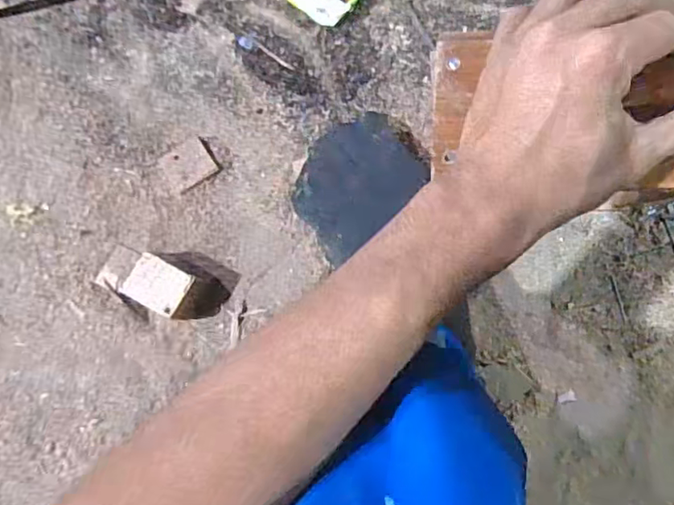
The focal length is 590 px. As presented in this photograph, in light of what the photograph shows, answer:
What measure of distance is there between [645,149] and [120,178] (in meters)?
0.442

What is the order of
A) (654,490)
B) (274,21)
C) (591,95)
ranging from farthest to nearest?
1. (274,21)
2. (654,490)
3. (591,95)

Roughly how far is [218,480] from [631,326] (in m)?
0.349

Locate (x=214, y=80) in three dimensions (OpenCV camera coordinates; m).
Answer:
(-0.104, -0.153, 0.535)

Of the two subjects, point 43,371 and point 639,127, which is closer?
point 639,127

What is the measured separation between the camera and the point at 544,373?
0.445m

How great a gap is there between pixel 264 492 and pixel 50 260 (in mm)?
412

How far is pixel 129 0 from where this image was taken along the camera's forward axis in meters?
0.556

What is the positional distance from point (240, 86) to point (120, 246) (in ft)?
0.554

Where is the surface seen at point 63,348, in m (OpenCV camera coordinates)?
(-0.223, 0.078, 0.550)

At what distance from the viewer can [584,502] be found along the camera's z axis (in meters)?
0.433

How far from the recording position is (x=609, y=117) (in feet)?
0.745

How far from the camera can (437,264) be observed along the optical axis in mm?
235

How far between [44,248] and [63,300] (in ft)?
0.166

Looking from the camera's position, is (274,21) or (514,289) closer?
(514,289)

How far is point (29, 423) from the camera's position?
22.01 inches

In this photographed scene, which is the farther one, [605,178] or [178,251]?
[178,251]

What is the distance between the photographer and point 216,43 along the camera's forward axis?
1.754 feet

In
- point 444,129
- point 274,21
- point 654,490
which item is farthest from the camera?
point 274,21

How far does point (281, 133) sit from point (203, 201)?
0.088 metres

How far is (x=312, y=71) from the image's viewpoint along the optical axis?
506 millimetres

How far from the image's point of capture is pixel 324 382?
0.739 ft

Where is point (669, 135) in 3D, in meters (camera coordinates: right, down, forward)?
(0.154, -0.054, 0.246)
